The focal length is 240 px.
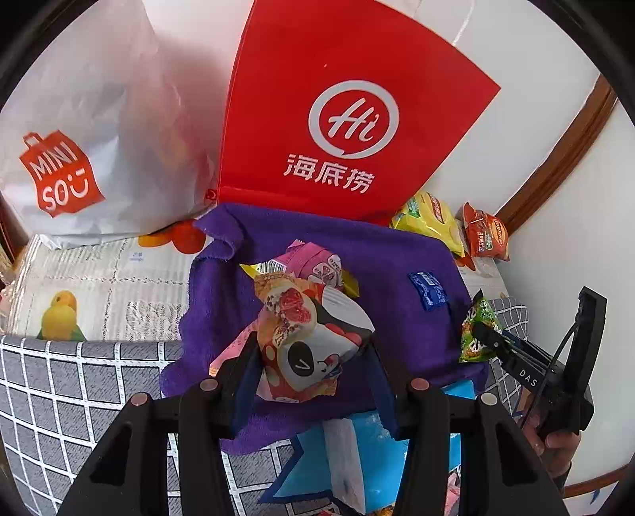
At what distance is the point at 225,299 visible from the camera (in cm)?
19.9

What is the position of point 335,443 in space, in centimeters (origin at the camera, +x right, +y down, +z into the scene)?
(1.8, 13.6, 16.5)

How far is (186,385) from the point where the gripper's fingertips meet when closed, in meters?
0.097

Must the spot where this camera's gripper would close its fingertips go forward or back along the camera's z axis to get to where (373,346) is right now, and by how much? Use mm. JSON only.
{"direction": "back", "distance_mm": 33}

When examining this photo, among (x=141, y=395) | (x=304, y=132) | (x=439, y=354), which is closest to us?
(x=141, y=395)

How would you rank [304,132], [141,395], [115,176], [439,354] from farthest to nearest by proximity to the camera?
[439,354]
[304,132]
[115,176]
[141,395]

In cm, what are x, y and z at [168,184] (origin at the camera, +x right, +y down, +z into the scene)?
(-13.8, -8.7, 19.1)

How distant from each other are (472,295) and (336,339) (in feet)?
1.262

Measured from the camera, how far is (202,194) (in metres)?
0.250

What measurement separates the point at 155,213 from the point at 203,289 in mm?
102

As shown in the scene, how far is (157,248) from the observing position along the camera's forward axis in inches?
8.72

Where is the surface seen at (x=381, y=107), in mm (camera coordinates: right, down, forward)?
(59, -147, 170)

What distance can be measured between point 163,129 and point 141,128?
1.11 inches

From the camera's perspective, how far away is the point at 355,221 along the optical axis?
29.0 centimetres

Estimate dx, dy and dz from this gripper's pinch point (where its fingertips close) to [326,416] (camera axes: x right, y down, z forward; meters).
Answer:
(0.010, 0.072, 0.034)

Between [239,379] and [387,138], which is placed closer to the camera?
[239,379]

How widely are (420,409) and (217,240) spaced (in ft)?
0.665

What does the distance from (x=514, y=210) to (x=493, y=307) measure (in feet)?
1.095

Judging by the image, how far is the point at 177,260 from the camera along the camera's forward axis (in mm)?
225

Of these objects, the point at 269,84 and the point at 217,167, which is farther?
the point at 217,167

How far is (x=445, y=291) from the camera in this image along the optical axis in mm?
319

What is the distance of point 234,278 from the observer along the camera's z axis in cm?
22.7

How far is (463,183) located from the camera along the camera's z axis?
421 mm

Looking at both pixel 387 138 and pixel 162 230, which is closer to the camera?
pixel 387 138

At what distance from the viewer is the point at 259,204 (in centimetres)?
25.5

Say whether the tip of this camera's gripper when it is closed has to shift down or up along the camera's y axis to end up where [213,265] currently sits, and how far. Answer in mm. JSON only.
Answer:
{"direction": "up", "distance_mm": 44}

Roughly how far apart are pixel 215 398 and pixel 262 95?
202mm
